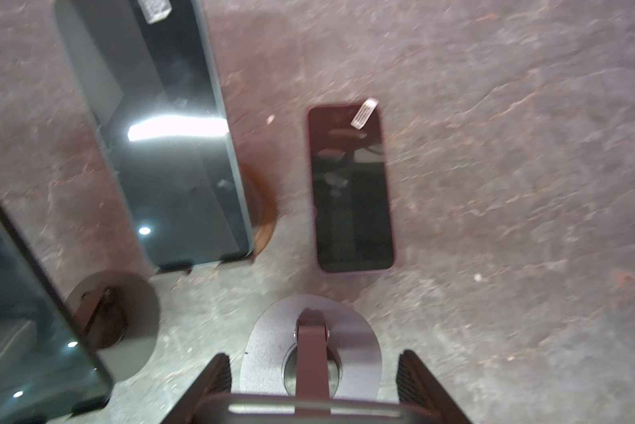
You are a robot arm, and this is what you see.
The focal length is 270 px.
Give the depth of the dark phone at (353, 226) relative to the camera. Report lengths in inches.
Somewhere near 9.3in.
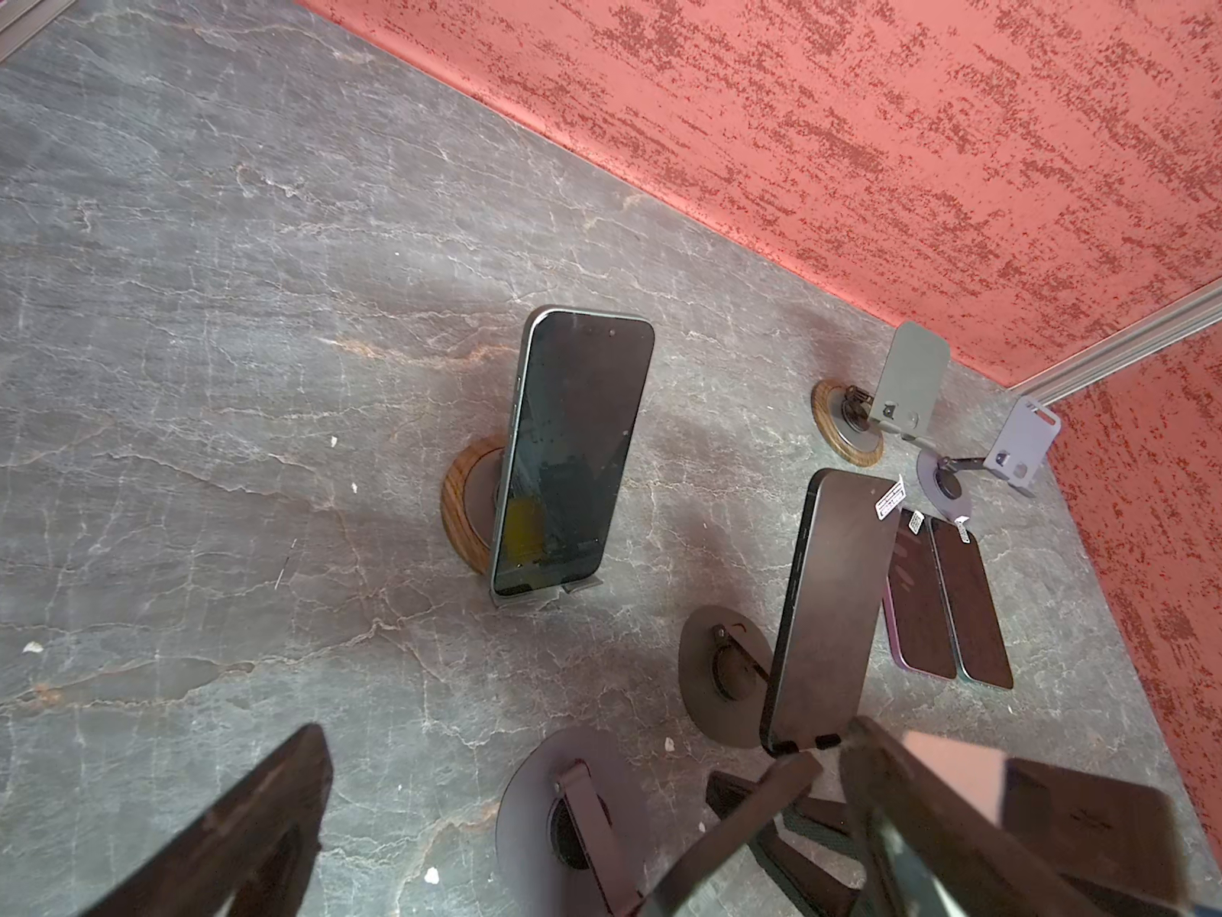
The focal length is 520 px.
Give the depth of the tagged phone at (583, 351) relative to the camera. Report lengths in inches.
Somewhere near 9.4in.
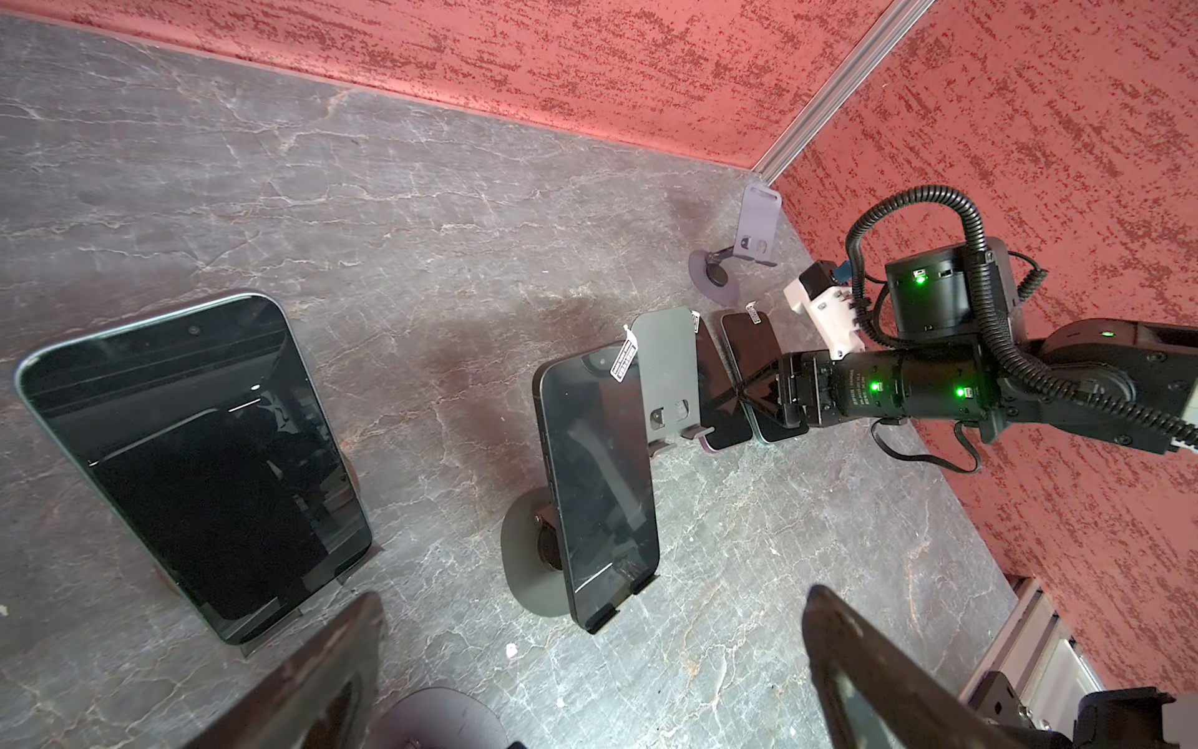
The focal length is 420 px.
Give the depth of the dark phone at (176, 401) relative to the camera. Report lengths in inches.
Somewhere near 5.9in.
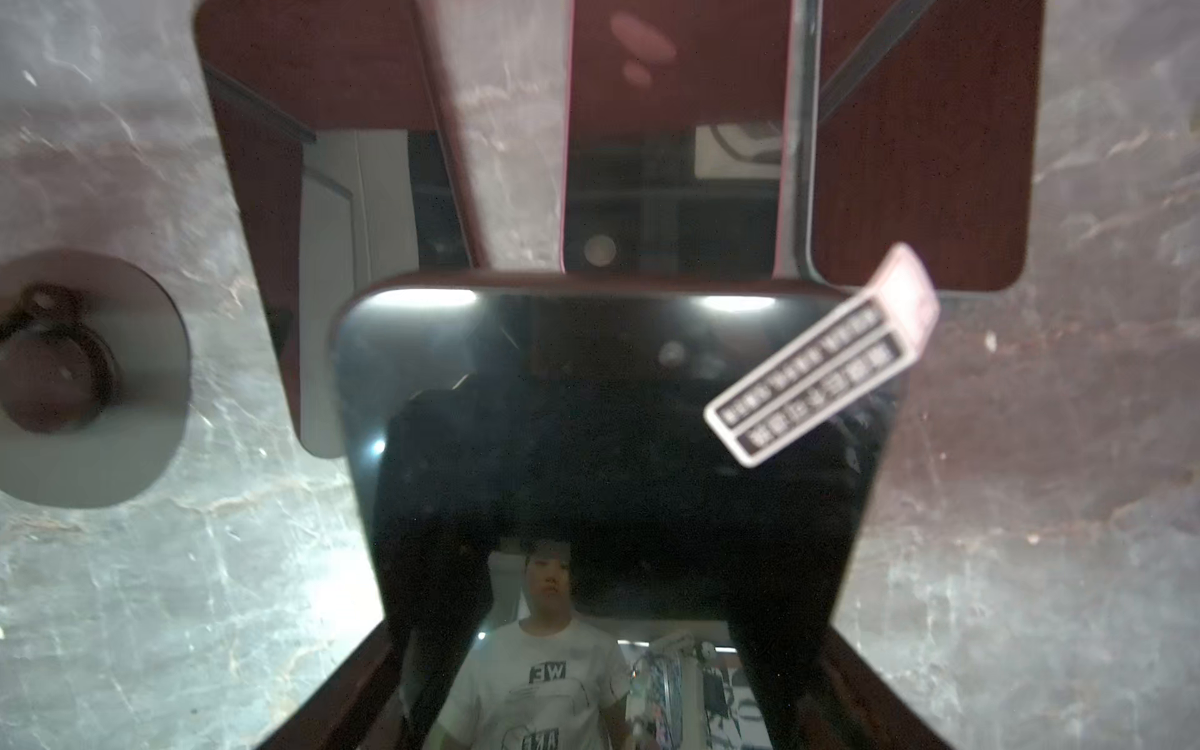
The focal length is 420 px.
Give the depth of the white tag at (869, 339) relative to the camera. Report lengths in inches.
Somewhere near 1.9in.
